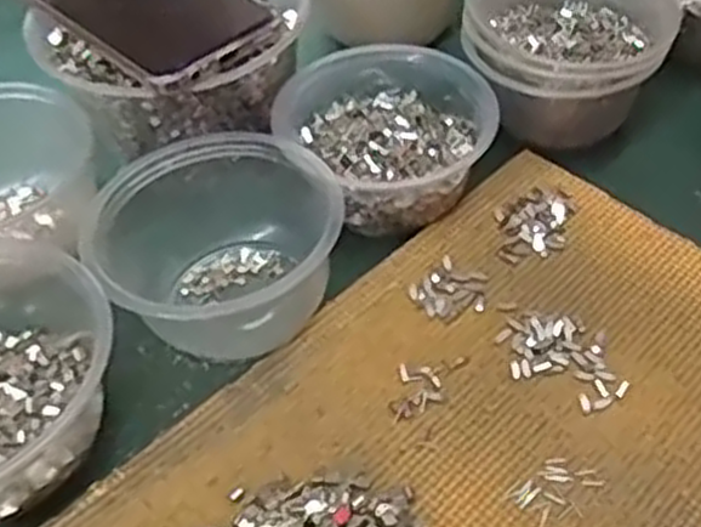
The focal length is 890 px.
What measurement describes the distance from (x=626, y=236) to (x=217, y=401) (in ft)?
0.729

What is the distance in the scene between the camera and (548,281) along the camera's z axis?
0.438 meters

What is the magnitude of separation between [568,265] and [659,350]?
6.7 cm

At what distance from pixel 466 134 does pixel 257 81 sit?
0.370ft

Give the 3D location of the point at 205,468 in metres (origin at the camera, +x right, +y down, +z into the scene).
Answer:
(-0.061, 0.089, 0.393)

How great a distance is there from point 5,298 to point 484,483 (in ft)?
0.773

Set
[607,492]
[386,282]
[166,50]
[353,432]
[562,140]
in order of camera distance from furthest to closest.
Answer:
[166,50] > [562,140] > [386,282] > [353,432] > [607,492]

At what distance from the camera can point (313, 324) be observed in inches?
17.20

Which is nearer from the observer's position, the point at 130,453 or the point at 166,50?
the point at 130,453

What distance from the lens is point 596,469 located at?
365 millimetres

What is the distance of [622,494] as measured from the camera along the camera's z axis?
1.164 feet

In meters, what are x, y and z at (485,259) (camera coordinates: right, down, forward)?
(0.070, -0.002, 0.452)

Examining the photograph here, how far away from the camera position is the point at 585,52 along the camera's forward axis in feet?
1.594

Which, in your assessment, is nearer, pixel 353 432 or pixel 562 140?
pixel 353 432

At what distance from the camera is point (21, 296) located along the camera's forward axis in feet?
1.422

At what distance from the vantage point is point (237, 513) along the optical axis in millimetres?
374

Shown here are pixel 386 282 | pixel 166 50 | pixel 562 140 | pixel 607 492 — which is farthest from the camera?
pixel 166 50

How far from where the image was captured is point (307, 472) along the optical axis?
383mm

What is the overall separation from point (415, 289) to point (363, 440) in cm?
8.8

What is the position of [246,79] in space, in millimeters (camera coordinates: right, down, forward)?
(-51, -94, 476)

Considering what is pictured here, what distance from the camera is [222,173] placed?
51.3 centimetres

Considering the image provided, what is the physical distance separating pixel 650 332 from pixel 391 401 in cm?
12.9

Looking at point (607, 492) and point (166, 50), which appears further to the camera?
point (166, 50)
